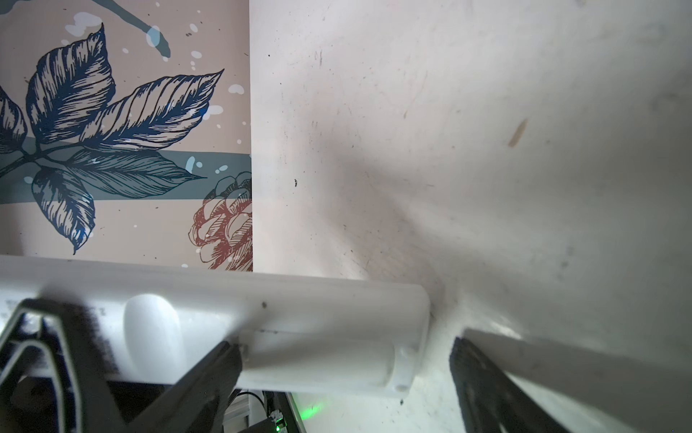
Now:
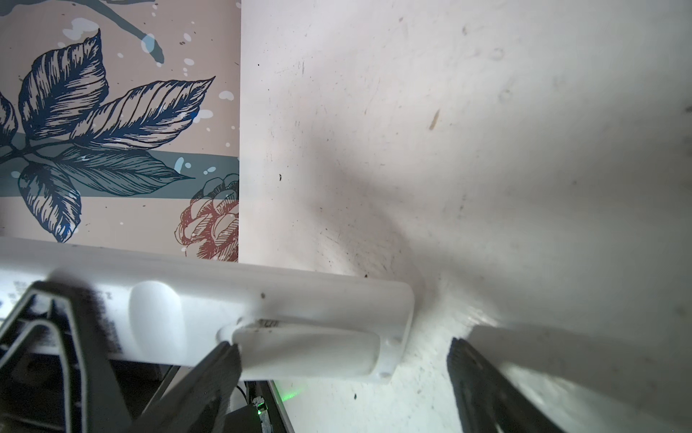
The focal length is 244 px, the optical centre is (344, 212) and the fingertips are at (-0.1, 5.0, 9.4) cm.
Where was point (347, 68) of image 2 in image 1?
[382, 57]
